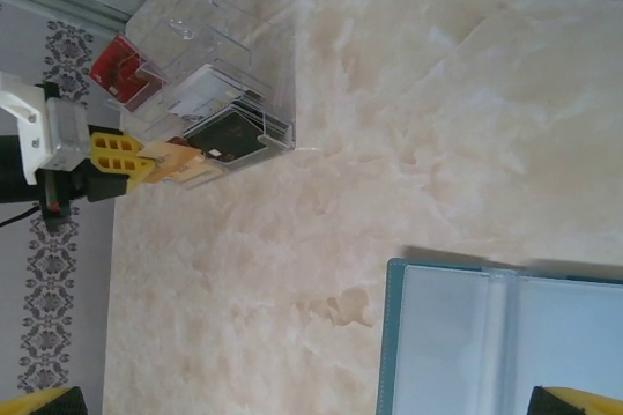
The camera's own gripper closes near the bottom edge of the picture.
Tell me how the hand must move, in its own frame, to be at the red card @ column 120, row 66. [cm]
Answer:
left by 16.6 cm, up by 3.5 cm, forward by 36.7 cm
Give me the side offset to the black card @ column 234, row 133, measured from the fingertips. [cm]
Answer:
left by 5.9 cm
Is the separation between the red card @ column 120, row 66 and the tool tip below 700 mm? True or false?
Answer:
true
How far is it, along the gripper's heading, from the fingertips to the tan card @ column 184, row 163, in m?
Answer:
0.372 m
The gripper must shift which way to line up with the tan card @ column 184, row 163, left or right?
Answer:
left
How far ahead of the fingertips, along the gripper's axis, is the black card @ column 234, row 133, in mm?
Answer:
314 mm
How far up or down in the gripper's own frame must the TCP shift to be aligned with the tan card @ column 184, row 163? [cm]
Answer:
down by 5.7 cm
